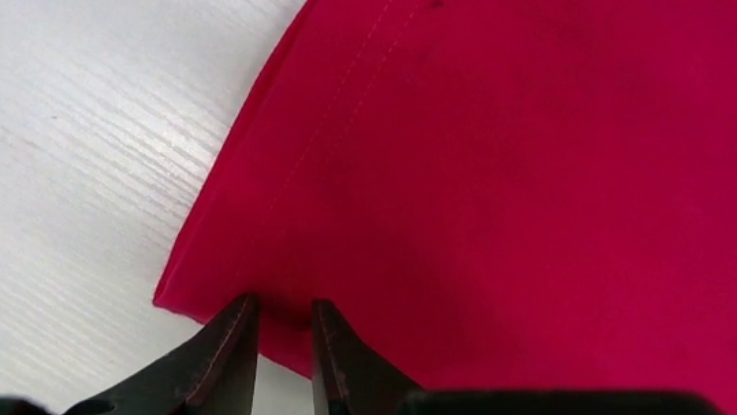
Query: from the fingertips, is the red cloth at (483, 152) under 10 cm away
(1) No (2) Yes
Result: (2) Yes
